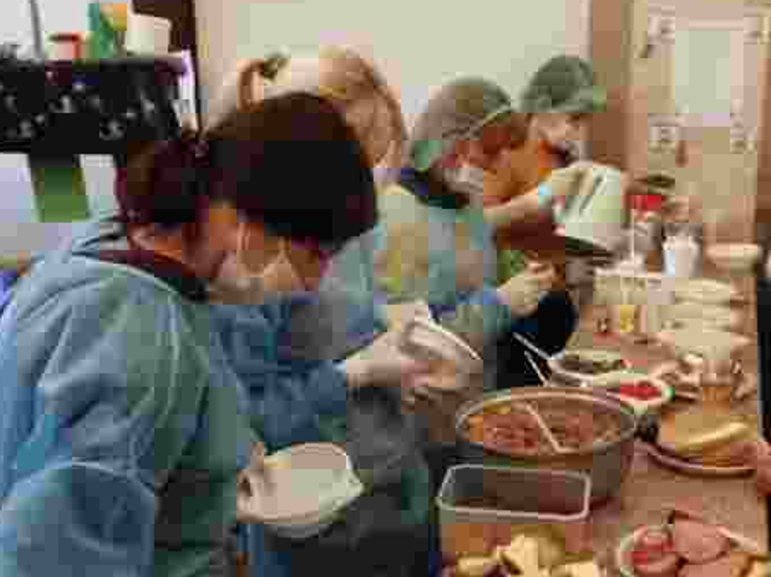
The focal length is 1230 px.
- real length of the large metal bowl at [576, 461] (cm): 26
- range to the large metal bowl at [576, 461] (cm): 173
